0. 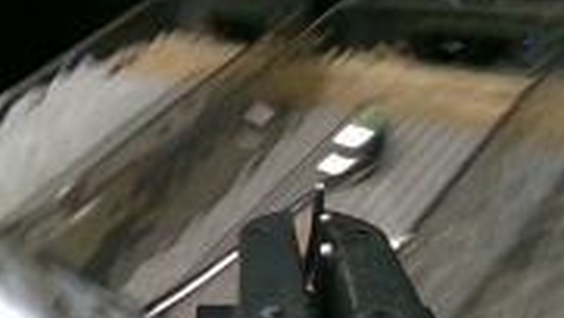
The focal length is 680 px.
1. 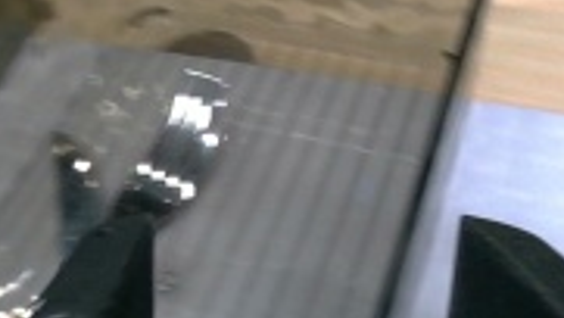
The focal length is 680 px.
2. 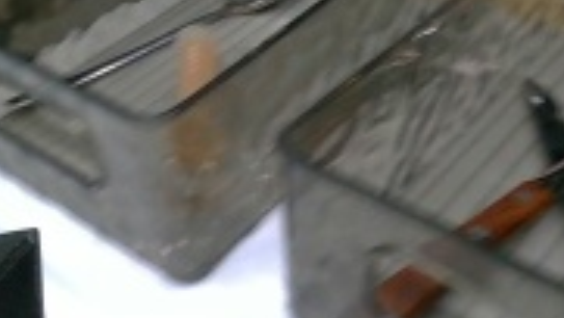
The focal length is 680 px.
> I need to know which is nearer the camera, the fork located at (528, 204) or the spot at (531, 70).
The fork located at (528, 204) sits closer.
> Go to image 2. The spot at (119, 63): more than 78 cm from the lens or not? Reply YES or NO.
NO
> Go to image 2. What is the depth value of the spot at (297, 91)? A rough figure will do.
Maybe 25 cm.
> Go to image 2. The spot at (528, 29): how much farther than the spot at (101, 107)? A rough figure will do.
That's about 12 cm.
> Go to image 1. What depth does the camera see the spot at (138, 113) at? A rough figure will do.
Around 27 cm.
